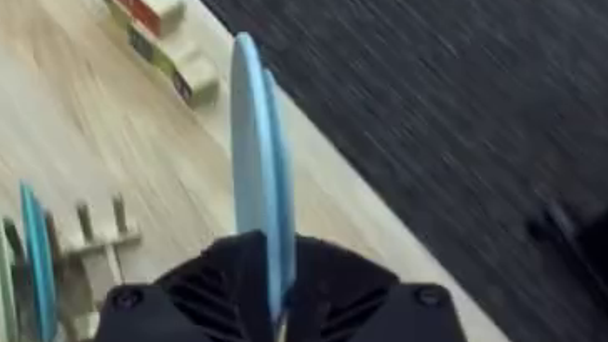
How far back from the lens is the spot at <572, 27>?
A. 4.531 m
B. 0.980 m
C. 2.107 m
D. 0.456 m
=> C.
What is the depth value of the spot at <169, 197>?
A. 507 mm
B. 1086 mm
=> A.
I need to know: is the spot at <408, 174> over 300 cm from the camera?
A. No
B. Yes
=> A.
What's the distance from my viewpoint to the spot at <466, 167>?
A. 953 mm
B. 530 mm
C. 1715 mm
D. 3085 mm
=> C.
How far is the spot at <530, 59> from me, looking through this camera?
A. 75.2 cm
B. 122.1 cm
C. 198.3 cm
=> C.
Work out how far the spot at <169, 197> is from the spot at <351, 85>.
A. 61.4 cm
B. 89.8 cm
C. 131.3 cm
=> C.
